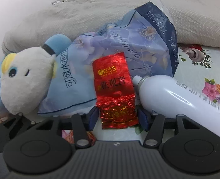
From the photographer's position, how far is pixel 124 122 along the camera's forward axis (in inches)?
5.88

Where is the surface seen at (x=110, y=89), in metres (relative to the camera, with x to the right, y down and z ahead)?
(0.001, 0.000, 0.149)

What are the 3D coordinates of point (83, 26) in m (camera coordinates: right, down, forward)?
(-0.068, -0.152, 0.253)

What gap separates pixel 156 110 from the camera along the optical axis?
13.1 cm

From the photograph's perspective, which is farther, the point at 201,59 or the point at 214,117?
the point at 201,59

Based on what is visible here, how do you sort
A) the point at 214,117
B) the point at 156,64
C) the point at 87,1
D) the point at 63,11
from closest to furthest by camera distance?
1. the point at 214,117
2. the point at 156,64
3. the point at 63,11
4. the point at 87,1

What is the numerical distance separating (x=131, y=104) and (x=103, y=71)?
59mm

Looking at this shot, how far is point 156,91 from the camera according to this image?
131 millimetres

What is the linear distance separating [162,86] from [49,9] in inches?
20.59

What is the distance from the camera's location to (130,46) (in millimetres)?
144

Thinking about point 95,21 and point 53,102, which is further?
point 95,21

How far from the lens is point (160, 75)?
142 mm

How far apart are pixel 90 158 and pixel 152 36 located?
0.15 meters

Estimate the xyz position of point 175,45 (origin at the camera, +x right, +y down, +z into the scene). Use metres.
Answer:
(0.089, -0.059, 0.133)

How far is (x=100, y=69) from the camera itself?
0.16m

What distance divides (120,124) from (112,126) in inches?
0.42

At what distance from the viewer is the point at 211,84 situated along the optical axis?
16.1 centimetres

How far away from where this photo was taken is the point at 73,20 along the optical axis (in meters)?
0.27

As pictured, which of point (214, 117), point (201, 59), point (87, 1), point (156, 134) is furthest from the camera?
point (87, 1)

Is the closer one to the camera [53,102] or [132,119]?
[132,119]

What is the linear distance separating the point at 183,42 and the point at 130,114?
234 millimetres

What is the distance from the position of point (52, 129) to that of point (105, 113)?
0.256ft

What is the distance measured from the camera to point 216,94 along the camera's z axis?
0.15 metres
